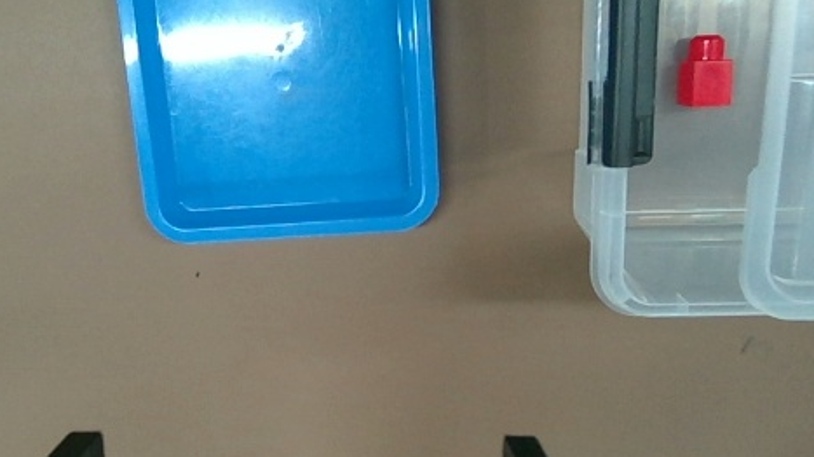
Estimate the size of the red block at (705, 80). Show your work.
Real size ≈ 5.8 cm
Edge pixels: (705, 35), (705, 107)
Size in pixels = 107 - 35 = 72 px
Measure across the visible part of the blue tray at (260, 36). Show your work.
Real size ≈ 26.1 cm
Edge pixels: (124, 47), (428, 24)
Size in pixels = √((428 - 124)² + (47 - 24)²) = 305 px
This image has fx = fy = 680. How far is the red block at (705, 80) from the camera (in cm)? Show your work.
Depth = focal length · real size / size in pixels = 680 · 5.8 / 72 = 54.8 cm
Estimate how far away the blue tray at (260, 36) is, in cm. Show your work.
Depth = focal length · real size / size in pixels = 680 · 26.1 / 305 = 58.2 cm
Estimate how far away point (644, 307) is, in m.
0.445
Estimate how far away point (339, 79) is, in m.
0.601
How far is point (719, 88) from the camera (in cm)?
54.3
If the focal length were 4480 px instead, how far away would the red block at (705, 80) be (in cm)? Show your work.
Depth = focal length · real size / size in pixels = 4480 · 5.8 / 72 = 360.9 cm
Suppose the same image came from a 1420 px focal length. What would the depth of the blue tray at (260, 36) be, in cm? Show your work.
Depth = focal length · real size / size in pixels = 1420 · 26.1 / 305 = 121.5 cm
